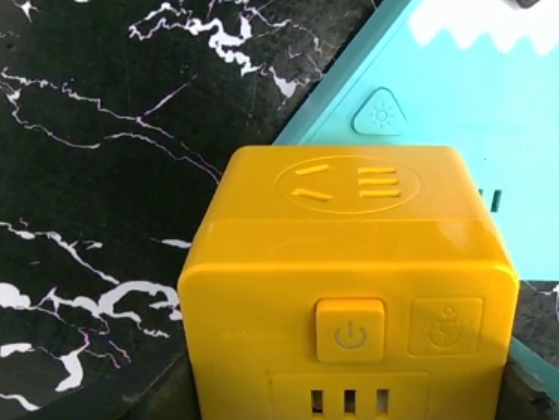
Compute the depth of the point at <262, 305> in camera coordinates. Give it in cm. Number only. 10.0
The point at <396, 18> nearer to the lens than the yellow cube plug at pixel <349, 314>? no
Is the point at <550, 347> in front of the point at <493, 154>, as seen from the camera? no
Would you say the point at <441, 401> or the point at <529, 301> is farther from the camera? point at <529, 301>
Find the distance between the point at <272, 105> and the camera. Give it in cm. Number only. 20.8
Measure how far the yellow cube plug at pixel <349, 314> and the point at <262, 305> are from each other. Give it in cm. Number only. 1.5
